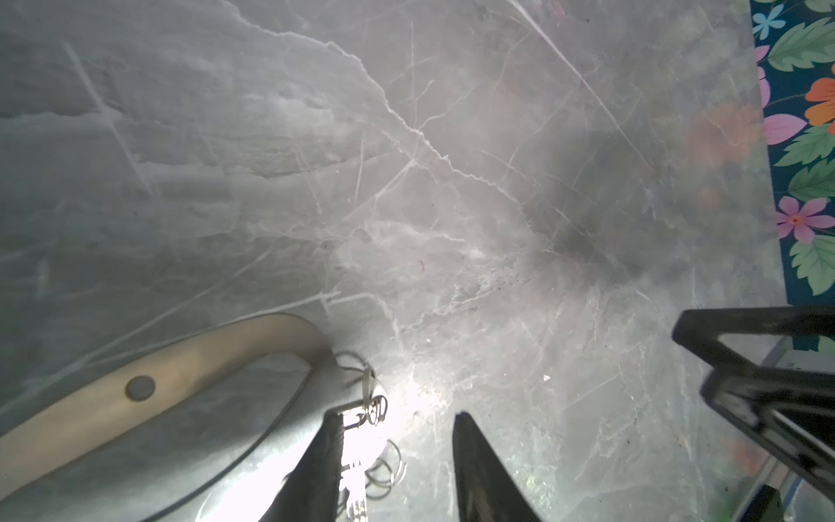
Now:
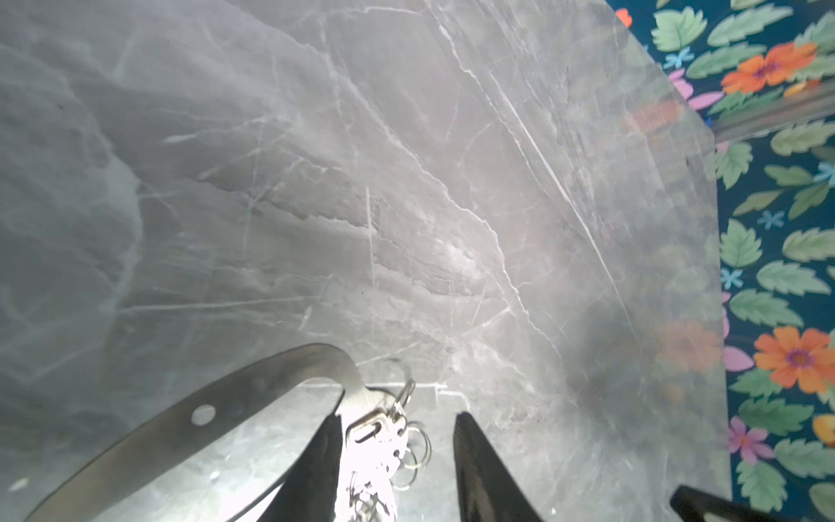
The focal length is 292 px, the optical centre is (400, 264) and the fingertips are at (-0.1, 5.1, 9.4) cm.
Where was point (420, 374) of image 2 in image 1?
[289, 291]
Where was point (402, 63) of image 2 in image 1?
out of view
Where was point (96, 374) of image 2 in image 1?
out of view
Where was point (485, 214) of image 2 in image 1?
[329, 31]
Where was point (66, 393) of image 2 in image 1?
out of view
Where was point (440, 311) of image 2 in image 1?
[293, 198]
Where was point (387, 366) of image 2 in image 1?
[227, 298]
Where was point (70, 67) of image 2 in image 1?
out of view
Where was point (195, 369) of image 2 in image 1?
out of view
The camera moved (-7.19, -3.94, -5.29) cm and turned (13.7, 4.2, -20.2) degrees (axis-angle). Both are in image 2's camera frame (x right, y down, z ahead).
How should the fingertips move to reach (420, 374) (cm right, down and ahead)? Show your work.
In image 1: (289, 291)
Lens distortion: small
Corrected for the turn = (289, 291) rotated by (-13.7, -4.2, 20.2) degrees = (244, 317)
Disparity in x = 244 - 420 = -176 px
Pixels from centre = 244 - 400 = -156 px
Depth = (focal length × move right - pixels from centre × move ahead) / disparity = (292 × (-7.19) - (-156) × (-5.29)) / (-176) = (-2099.48 - 825.24) / (-176) = -2924.72 / (-176) = 16.6 cm
Right of the camera ≈ 1.1 cm
Down from the camera ≈ 5.9 cm
From the fingertips = (right, down, depth) - fingertips = (1.1, 5.9, 16.6) - (-0.1, 5.1, 9.4) = (1.2, 0.8, 7.2) cm
Would the fingertips close on that exact spot? no
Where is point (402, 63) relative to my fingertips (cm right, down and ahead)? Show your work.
In image 1: out of view, so can't triangulate
Depth by eye ≈ 17.6 cm
Right of the camera ≈ 0.1 cm
Down from the camera ≈ -11.3 cm
From the fingertips = (right, down, depth) - fingertips = (0.1, -11.3, 17.6) - (-0.1, 5.1, 9.4) = (0.2, -16.4, 8.2) cm
Would the fingertips close on that exact spot? no
